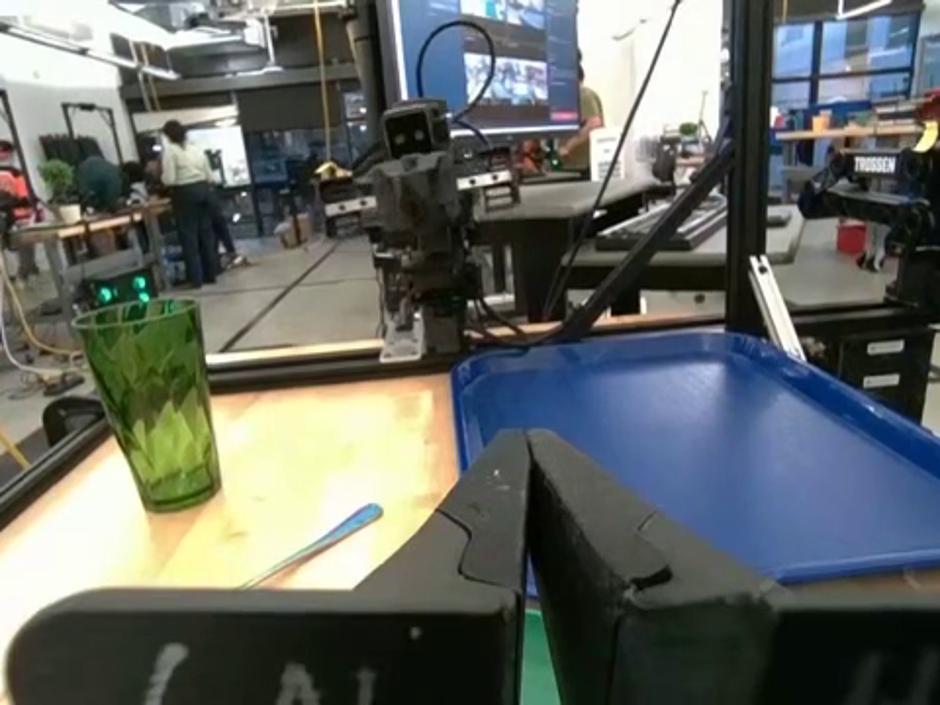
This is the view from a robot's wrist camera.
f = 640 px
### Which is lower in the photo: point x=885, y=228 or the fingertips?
the fingertips

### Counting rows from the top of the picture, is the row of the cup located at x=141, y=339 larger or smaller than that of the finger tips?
smaller

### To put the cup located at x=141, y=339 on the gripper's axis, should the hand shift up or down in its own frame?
down

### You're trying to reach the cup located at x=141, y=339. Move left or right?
left

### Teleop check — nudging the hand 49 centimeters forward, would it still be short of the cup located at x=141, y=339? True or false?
false

